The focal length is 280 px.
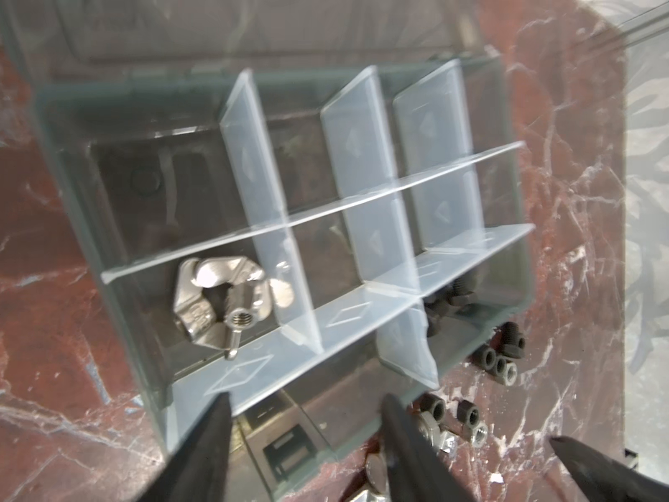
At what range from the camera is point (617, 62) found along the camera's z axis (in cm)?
50.6

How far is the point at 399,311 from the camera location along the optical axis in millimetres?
168

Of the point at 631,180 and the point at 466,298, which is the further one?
the point at 631,180

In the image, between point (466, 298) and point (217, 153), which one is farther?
point (466, 298)

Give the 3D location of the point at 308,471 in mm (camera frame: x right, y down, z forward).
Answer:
(-14, 109, 148)

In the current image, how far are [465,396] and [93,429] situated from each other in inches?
12.36

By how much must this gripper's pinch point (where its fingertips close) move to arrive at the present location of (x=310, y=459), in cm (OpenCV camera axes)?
(-0.5, 5.6, 6.0)

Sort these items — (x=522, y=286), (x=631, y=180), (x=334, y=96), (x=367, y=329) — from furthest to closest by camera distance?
1. (x=631, y=180)
2. (x=522, y=286)
3. (x=334, y=96)
4. (x=367, y=329)

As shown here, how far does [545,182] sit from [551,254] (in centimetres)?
8.9

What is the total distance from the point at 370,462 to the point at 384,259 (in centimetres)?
15.8

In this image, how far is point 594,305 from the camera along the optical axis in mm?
478

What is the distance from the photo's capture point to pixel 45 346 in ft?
0.407

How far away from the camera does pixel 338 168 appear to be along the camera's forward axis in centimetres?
20.2

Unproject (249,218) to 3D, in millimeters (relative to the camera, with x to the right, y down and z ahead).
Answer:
(-53, -19, 169)

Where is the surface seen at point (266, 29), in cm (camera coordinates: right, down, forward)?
(-4.4, -13.4, 17.8)

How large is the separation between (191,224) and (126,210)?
0.106 feet

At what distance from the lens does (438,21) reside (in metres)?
0.266

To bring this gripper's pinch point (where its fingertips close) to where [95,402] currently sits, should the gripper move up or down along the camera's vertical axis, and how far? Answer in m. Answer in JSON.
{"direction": "down", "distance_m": 0.023}

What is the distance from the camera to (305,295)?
0.437 feet

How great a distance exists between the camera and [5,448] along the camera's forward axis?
0.117 meters

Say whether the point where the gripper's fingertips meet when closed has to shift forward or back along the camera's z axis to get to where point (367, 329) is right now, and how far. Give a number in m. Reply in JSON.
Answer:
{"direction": "forward", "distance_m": 0.061}

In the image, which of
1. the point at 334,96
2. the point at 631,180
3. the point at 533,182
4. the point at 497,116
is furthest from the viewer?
the point at 631,180

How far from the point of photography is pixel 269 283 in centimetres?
17.0

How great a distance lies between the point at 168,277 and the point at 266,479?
0.115 metres

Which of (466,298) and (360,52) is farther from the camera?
(466,298)

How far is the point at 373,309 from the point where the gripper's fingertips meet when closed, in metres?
0.089

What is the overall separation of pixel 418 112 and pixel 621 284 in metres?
0.557
